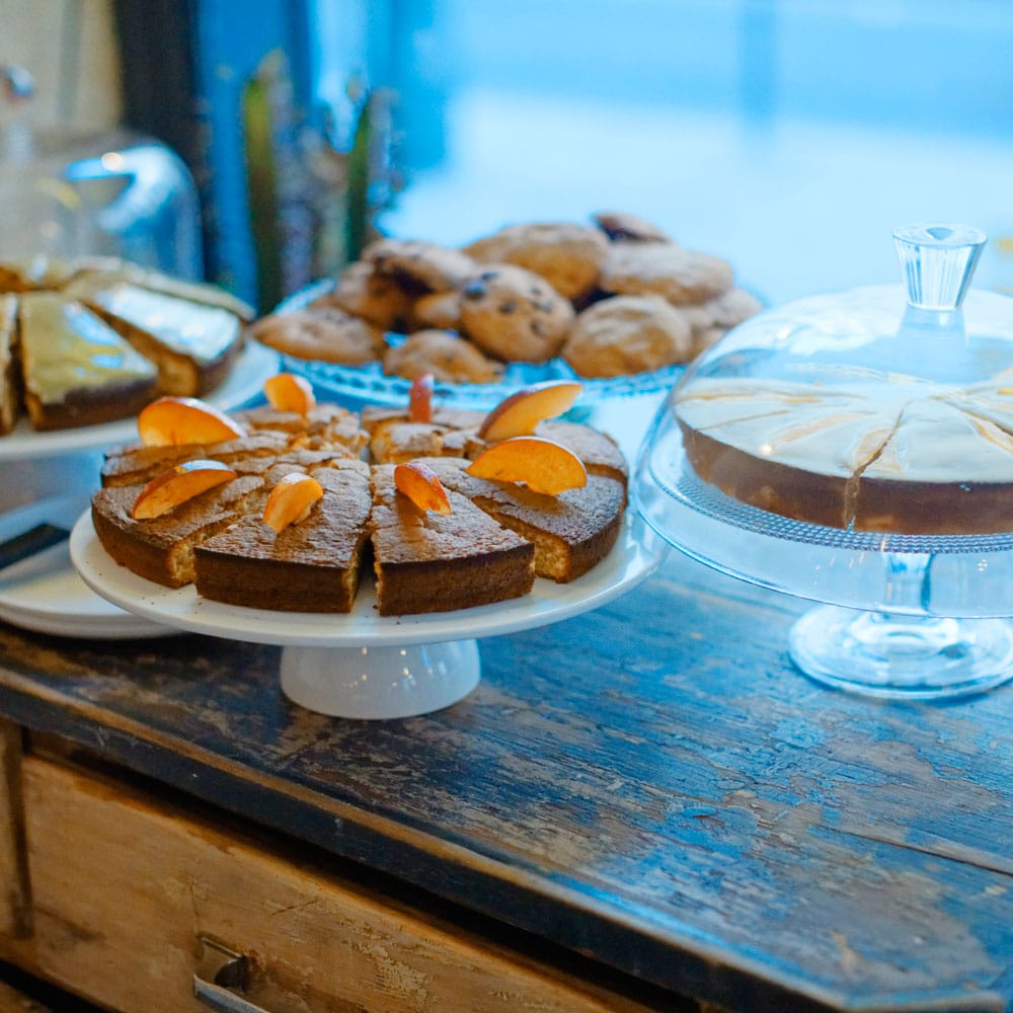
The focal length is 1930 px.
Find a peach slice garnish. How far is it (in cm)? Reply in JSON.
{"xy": [531, 465], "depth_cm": 94.5}
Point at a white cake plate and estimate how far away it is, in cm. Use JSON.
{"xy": [366, 637], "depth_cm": 85.3}
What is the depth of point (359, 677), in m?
0.94
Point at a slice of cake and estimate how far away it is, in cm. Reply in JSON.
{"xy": [178, 453], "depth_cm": 98.1}
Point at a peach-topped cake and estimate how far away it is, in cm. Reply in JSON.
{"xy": [356, 508], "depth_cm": 92.3}
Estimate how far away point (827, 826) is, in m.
0.86
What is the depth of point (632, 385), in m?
1.13
